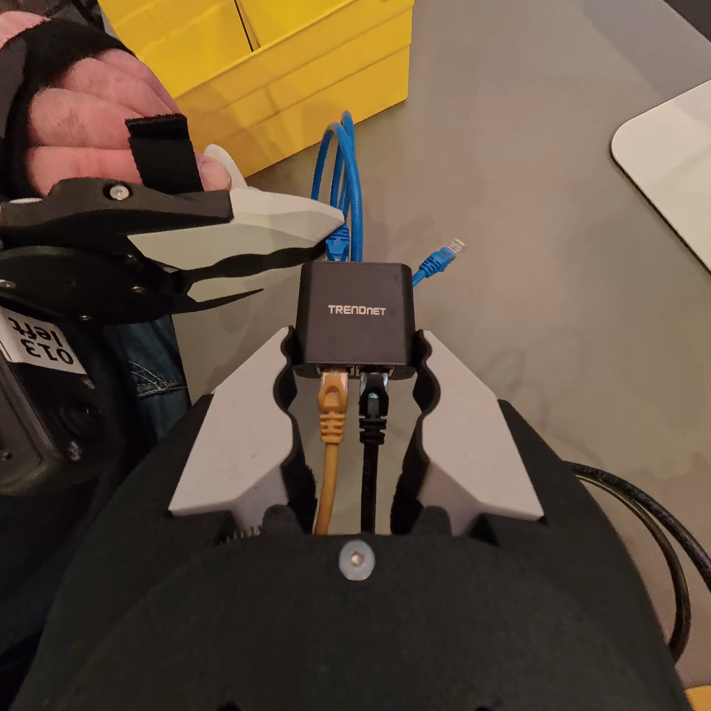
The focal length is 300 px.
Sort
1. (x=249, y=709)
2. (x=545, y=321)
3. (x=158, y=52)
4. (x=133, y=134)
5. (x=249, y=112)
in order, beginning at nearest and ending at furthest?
(x=249, y=709) → (x=133, y=134) → (x=545, y=321) → (x=249, y=112) → (x=158, y=52)

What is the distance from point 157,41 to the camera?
0.354m

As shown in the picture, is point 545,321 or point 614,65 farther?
point 614,65

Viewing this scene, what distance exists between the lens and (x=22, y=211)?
10.2 centimetres

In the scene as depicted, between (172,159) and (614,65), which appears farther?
(614,65)

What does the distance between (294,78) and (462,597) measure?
36.4 centimetres

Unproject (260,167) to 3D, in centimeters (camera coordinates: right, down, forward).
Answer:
(-10.8, -21.2, 33.8)

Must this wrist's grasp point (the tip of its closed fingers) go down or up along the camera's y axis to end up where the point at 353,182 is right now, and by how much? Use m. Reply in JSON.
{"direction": "up", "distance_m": 0.069}

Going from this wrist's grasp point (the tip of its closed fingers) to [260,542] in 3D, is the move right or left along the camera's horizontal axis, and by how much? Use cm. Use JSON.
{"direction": "left", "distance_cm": 1.7}

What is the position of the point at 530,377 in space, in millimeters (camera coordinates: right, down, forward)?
(142, 18, 242)

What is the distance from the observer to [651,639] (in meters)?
0.045

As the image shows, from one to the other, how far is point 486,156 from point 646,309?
196mm

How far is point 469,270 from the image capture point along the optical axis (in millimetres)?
271

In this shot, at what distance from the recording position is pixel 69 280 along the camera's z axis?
0.127m

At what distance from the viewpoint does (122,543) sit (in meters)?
0.055

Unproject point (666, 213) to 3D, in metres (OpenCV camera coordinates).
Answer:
(0.251, -0.115, 0.241)

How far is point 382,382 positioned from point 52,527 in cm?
28.1

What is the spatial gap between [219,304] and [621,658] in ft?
0.667

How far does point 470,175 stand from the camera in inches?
11.42

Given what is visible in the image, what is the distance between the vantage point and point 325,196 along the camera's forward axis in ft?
1.048

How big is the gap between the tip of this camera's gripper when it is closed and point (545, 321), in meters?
0.185

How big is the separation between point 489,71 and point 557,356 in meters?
0.303

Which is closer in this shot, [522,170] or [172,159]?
[172,159]

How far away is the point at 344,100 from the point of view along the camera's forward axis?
0.300 meters

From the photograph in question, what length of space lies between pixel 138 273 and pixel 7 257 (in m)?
0.040

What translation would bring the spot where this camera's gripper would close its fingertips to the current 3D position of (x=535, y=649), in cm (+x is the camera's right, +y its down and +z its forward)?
(2.4, 5.5, -11.2)

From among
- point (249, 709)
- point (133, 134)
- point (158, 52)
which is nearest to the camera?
point (249, 709)
